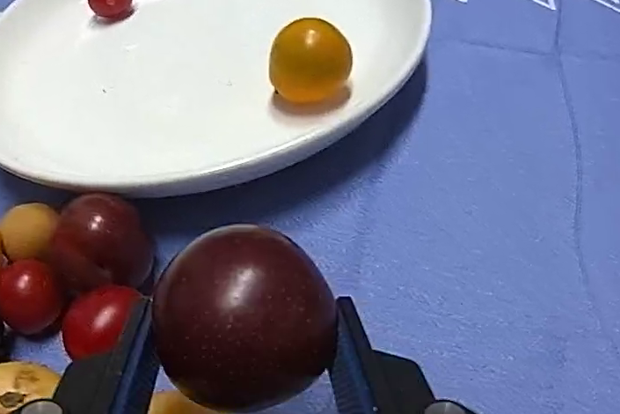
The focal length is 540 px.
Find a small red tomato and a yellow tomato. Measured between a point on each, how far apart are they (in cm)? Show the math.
Small red tomato: pixel (26, 298), depth ≈ 18.5 cm
Yellow tomato: pixel (310, 59), depth ≈ 22.8 cm
Offset in the image plane ≈ 14.5 cm
Depth offset = 22.8 − 18.5 = 4.3 cm
Distance = √(offset in the image plane² + depth offset²) = √(14.5² + 4.3²) = 15.1 cm
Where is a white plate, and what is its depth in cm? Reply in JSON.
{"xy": [153, 103], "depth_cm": 27.2}
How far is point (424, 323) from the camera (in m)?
0.18
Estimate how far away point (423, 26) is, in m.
0.23
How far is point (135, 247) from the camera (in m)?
0.19
